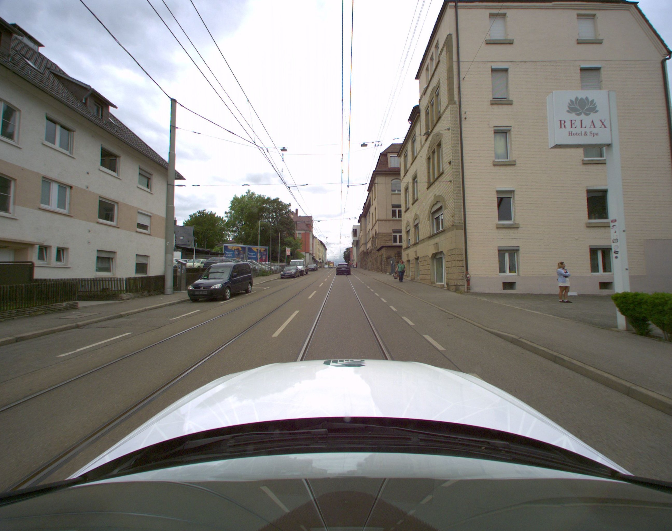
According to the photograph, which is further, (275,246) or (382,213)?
(275,246)

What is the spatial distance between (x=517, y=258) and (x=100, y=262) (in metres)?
22.6

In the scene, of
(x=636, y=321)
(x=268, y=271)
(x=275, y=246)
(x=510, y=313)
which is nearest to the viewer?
(x=636, y=321)

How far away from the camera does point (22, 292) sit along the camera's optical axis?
723 cm

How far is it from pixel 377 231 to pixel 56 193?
108 feet

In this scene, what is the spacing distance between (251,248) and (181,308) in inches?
1475

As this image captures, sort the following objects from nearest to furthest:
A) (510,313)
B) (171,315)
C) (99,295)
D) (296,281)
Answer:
1. (510,313)
2. (171,315)
3. (99,295)
4. (296,281)

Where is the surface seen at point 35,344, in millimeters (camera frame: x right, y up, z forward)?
(-6236, -1632, 5136)

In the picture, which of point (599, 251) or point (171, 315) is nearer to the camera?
point (171, 315)

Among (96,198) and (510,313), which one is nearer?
(510,313)

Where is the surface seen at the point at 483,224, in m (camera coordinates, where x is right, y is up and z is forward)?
(7.23, 1.99, 12.73)

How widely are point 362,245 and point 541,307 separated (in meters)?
57.2

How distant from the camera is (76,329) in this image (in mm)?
6432

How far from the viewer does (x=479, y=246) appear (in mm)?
12687

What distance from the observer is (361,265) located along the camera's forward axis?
6903 cm

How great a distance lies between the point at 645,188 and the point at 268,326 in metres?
19.2

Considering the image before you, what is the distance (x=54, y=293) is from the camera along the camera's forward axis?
8.05m

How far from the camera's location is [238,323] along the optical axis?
22.1 feet

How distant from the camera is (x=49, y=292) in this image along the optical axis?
7880 millimetres

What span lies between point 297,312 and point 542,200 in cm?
1340

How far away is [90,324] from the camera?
6.91m

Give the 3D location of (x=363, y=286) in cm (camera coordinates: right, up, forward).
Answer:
(154, -151, 1697)

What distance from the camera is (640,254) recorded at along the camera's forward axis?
12664 mm
